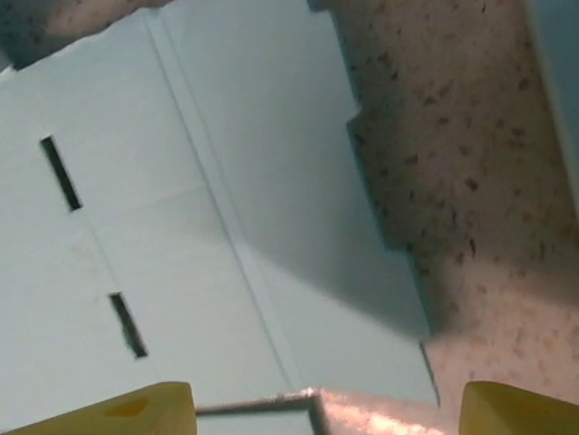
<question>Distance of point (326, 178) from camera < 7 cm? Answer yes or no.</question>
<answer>No</answer>
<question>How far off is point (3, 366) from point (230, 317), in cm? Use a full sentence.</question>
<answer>In the real scene, point (230, 317) and point (3, 366) are separated by 9.1 cm, point to point.</answer>
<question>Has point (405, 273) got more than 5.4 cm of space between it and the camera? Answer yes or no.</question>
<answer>Yes</answer>
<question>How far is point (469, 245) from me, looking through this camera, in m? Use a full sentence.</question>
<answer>The depth of point (469, 245) is 0.115 m.</answer>
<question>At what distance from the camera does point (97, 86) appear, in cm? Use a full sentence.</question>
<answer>Point (97, 86) lies at roughly 13.8 cm from the camera.</answer>
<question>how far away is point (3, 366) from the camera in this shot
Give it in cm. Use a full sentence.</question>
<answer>Point (3, 366) has a depth from the camera of 18.1 cm.</answer>
